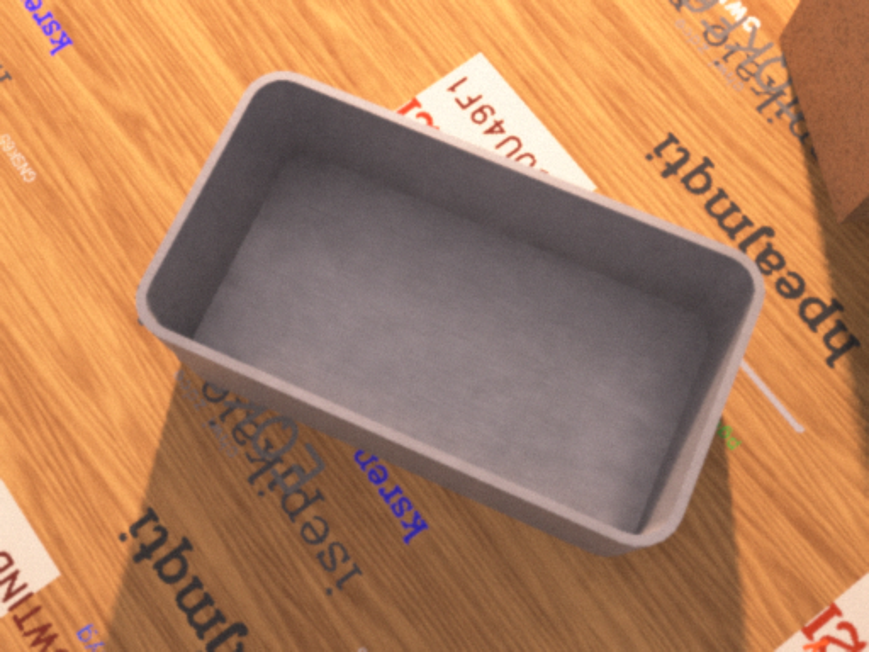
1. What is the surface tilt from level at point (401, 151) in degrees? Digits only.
90
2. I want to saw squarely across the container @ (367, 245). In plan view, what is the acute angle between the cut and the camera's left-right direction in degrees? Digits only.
63
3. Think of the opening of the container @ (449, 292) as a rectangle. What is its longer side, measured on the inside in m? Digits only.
0.214
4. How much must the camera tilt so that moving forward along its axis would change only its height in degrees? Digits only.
16
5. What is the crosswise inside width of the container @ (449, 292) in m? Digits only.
0.114
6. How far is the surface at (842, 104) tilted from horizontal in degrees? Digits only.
90
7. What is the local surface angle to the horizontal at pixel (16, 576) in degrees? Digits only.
0
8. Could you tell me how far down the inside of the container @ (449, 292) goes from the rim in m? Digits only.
0.072
